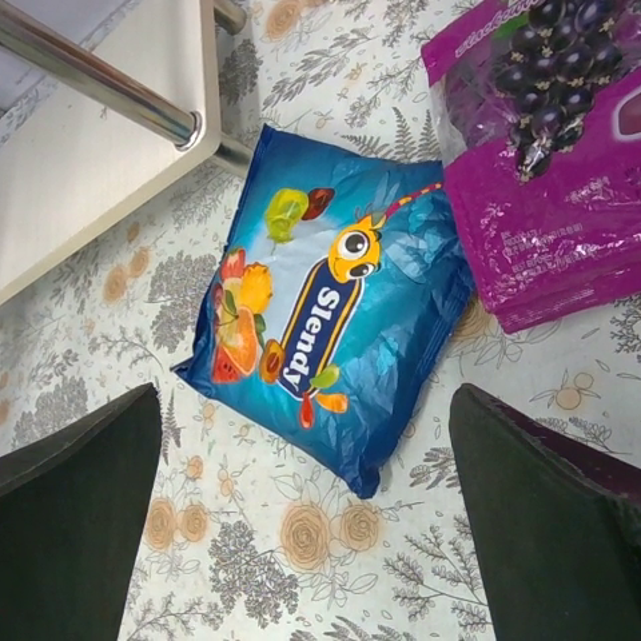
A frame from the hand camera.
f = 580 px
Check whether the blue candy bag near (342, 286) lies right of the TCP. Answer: yep
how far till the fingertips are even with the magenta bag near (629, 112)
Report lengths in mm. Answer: around 121 millimetres
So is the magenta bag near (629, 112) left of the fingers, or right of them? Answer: right
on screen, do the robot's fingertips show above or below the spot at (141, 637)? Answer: above
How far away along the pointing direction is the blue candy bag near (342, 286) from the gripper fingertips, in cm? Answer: around 14.8 centimetres
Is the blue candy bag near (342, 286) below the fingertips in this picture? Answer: nope
